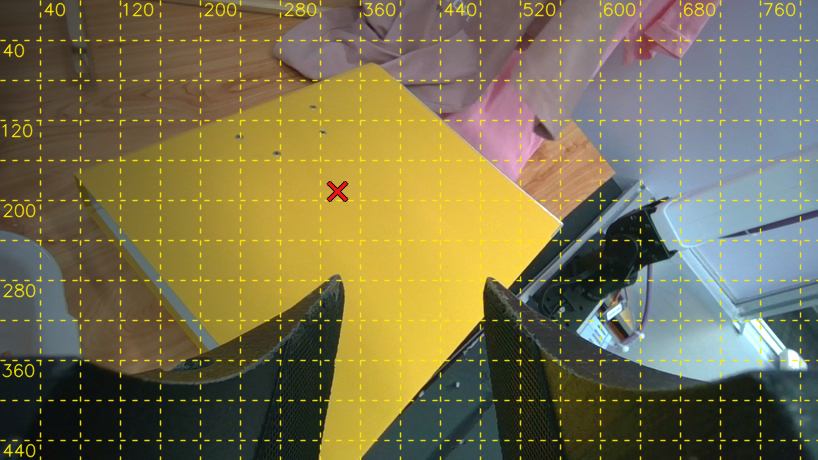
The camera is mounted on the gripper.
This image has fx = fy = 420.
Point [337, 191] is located 231 millimetres from the end effector's fingertips.
